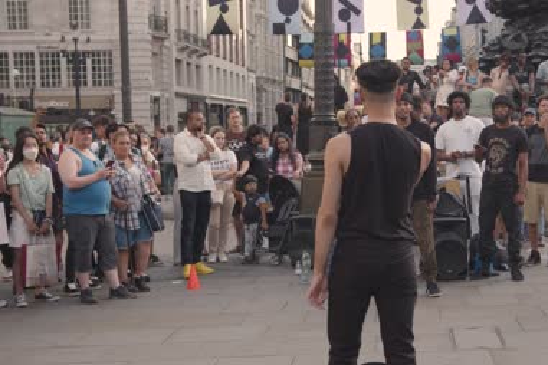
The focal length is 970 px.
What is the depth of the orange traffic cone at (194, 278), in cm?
984.4
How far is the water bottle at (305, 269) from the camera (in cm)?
1008.6
